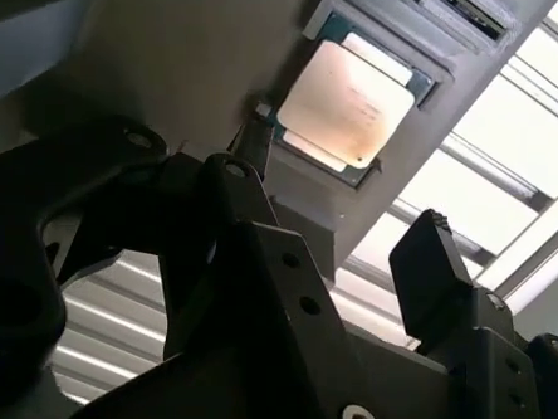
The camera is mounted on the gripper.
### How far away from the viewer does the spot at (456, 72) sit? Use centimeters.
~18.9 centimeters

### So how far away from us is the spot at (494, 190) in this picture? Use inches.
~8.8 inches

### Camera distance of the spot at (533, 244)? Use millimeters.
~240 millimeters

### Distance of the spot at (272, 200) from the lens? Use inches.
~8.9 inches

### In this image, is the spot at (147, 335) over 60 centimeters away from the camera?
No

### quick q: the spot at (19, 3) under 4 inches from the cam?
No

